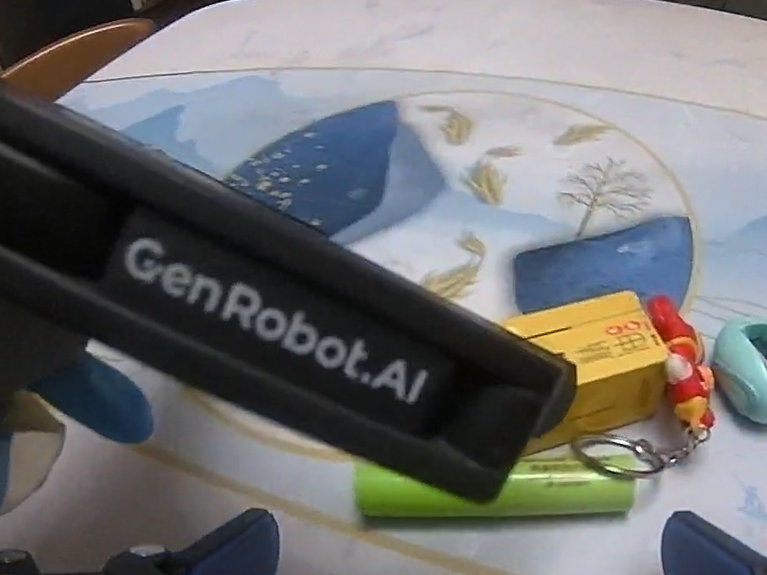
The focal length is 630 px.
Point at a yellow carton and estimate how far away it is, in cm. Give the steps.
Pixel: (606, 336)
Edge pixels: (573, 304), (602, 431)
Size in the image = sqrt((602 - 573)^2 + (431 - 304)^2) = 130 px
Real size ≈ 4.1 cm
Depth = focal length * real size / size in the image = 630 * 4.1 / 130 = 19.9 cm
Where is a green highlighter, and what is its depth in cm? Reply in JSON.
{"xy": [560, 485], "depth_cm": 18.0}
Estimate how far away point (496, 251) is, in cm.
26.5
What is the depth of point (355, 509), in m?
0.195
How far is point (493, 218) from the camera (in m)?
0.279
